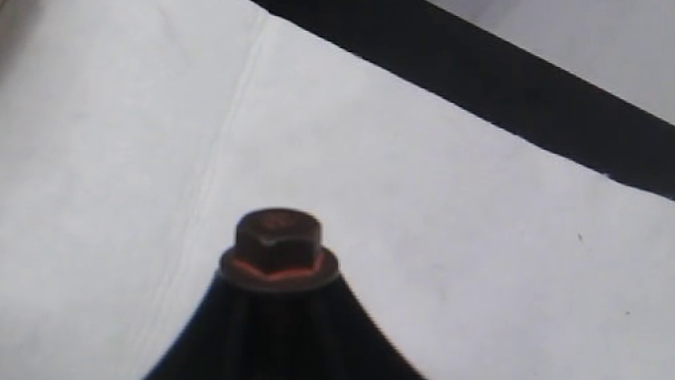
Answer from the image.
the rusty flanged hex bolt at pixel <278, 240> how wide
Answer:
about 1.5 centimeters
